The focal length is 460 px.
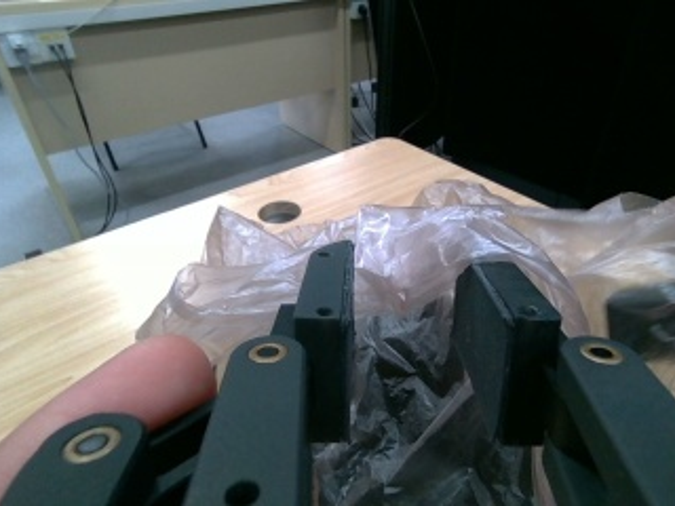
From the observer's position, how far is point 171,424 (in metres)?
0.069

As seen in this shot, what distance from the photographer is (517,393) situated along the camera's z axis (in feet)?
0.247

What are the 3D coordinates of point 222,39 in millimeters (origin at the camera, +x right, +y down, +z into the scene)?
(-393, -737, 1596)

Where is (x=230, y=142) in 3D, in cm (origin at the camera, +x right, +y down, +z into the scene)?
(-52.6, -55.3, 231.8)

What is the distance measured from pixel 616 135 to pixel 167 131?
2111 millimetres

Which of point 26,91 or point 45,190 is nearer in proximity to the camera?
point 26,91

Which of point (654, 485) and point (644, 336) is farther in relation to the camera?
point (644, 336)

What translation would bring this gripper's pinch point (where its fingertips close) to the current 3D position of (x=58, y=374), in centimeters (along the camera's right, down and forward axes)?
(-22.8, 8.5, 24.7)

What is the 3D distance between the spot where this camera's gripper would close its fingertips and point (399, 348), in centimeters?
2.3

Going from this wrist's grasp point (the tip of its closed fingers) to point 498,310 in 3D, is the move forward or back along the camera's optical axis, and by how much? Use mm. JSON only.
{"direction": "back", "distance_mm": 35}

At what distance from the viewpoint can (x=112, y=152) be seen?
7.354 ft

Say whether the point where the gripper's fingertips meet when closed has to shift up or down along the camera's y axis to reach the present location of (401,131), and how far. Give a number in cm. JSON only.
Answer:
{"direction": "up", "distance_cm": 42.2}

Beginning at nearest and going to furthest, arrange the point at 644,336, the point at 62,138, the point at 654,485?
the point at 654,485 < the point at 644,336 < the point at 62,138

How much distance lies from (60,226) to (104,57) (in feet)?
2.162

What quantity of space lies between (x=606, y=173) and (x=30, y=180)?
86.52 inches

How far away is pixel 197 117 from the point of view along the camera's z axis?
5.531ft

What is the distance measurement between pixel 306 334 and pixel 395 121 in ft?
5.043

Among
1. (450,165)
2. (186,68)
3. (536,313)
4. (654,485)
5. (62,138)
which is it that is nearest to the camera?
(654,485)

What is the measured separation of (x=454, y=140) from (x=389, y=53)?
1.143 feet

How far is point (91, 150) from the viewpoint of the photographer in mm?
2217

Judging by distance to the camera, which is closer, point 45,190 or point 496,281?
point 496,281

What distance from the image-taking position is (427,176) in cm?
60.4

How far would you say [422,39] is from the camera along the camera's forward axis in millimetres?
1378

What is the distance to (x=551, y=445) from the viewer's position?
0.070 meters

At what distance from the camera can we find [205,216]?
21.15 inches

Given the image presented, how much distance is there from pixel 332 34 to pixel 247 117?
2.927ft

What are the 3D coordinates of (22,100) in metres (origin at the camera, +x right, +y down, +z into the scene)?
(-0.889, -0.433, 1.342)
